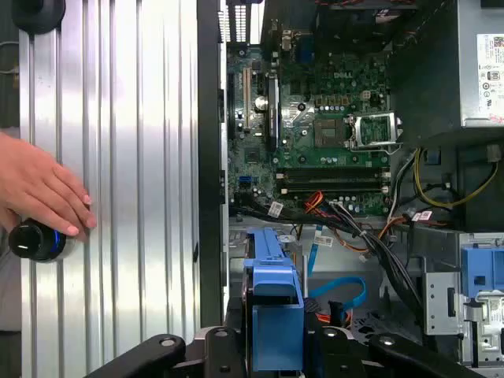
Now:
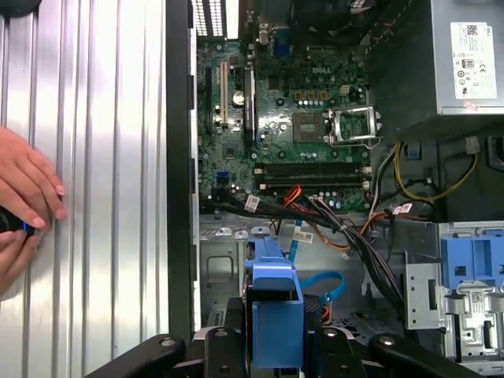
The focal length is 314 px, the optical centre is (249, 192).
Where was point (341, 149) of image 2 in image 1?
[361, 154]
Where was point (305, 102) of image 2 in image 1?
[327, 108]
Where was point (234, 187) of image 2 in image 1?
[256, 190]
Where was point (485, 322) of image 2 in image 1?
[502, 329]
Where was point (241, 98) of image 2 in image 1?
[263, 103]
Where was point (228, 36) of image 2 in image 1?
[251, 42]
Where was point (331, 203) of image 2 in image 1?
[351, 207]
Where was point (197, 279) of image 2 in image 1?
[227, 285]
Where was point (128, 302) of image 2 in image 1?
[154, 299]
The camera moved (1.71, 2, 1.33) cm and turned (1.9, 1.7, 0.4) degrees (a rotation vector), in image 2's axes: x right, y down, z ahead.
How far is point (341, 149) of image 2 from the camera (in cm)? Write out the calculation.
In image 1: (361, 154)
Lens distortion: small
Corrected for the turn = (361, 154) rotated by (-1.9, -1.7, -0.4) degrees = (350, 164)
Parallax in y = 164 - 149 = 15 px
Pixels from centre = 164 - 192 = -28 px
Depth = (focal length * move down - pixels from centre * move ahead) / parallax = (314 * 2 - (-28) * 1.33) / 15 = (628 - (-37.24)) / 15 = 665.24 / 15 = 44.3 cm
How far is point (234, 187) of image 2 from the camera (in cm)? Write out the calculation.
In image 1: (256, 190)
Lens distortion: small
Corrected for the turn = (256, 190) rotated by (-1.9, -1.7, -0.4) degrees = (247, 200)
Parallax in x = 247 - 234 = 13 px
Pixels from centre = 247 - 249 = -2 px
Depth = (focal length * move right - pixels from centre * move ahead) / parallax = (314 * 1.71 - (-2) * 1.33) / 13 = (536.94 - (-2.66)) / 13 = 539.6 / 13 = 41.5 cm
